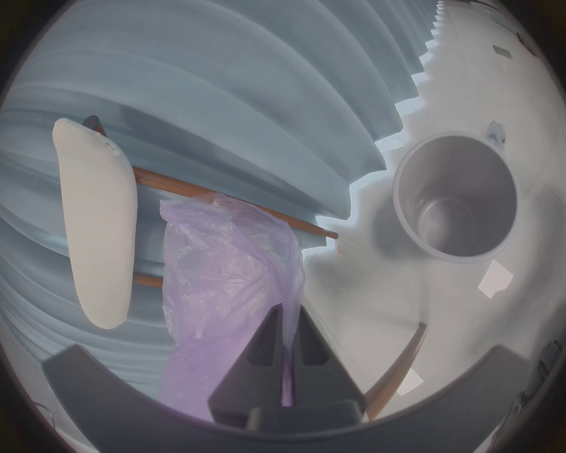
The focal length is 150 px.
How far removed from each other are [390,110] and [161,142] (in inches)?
25.25

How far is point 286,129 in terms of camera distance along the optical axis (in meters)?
0.347

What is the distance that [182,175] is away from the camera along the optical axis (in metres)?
0.268

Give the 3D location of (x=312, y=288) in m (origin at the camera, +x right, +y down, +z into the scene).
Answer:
(0.121, 0.249, 0.592)

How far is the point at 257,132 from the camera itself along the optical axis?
28.7 cm

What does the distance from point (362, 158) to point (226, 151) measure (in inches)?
15.59

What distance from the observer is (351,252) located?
51.1cm

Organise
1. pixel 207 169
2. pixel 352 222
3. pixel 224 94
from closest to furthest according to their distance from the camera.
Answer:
pixel 224 94 → pixel 207 169 → pixel 352 222

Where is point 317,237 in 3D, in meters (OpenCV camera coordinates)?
(0.121, 0.037, 0.529)

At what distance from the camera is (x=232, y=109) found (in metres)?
0.252

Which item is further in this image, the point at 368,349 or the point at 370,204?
the point at 370,204

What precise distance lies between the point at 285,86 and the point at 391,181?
445 millimetres

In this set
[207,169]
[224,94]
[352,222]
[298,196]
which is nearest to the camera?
[224,94]

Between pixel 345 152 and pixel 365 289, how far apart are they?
0.427 metres

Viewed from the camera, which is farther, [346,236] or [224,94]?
[346,236]

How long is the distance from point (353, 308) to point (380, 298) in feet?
0.314

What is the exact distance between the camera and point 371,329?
372 mm

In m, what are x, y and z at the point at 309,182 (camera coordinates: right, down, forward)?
(0.069, -0.116, 0.382)

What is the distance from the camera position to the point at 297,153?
367mm

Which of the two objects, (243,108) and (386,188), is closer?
(243,108)

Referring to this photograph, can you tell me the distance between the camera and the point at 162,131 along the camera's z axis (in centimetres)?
21.1

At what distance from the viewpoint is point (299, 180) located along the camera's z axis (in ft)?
1.172

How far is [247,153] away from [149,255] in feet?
1.227
